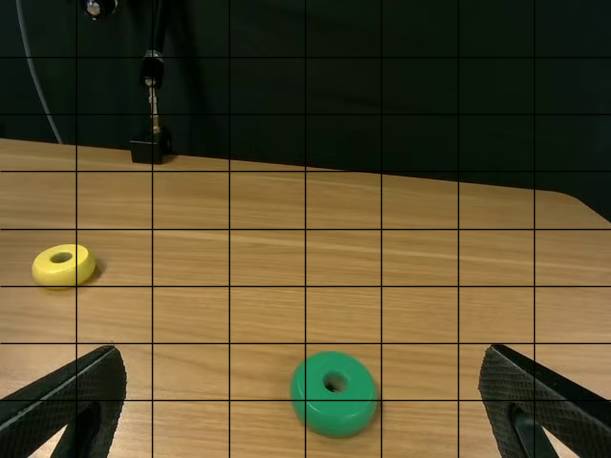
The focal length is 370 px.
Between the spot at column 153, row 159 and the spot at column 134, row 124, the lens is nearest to the spot at column 153, row 159.
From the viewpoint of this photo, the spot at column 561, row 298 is 37.8 cm away.
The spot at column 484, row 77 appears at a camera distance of 60.5 cm.
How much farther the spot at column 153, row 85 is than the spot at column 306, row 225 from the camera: 10.4 cm.
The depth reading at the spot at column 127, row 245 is 38.6 cm.
